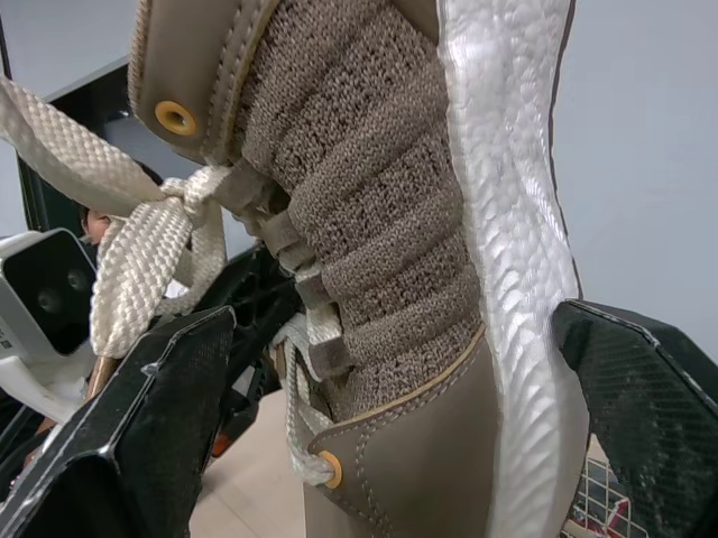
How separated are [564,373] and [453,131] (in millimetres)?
60

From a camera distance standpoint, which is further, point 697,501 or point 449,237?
point 449,237

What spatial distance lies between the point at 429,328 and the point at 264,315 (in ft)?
0.182

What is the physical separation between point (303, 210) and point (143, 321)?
4.5 centimetres

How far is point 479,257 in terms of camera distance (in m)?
0.096

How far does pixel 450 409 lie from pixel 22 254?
0.153 meters

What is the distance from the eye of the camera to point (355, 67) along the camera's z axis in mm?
84

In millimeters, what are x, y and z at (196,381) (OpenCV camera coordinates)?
(-29, 20, 79)

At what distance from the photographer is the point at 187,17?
8.4 cm

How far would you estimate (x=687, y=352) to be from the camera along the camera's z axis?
68 millimetres

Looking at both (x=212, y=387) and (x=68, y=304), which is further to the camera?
(x=68, y=304)

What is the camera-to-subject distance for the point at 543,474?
101 millimetres

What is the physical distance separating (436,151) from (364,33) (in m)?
0.027

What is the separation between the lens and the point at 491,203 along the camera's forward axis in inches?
3.77

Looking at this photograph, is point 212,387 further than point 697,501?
Yes

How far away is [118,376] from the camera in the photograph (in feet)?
0.216

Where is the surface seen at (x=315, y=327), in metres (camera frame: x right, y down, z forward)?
(-0.010, 0.014, 0.111)

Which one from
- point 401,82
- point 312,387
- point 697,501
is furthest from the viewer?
point 312,387

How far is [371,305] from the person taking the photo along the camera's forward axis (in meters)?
0.098

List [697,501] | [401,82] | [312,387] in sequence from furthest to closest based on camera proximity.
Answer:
[312,387], [401,82], [697,501]

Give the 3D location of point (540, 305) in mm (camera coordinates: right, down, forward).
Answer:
(42, 8, 99)

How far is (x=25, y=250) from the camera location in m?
0.152
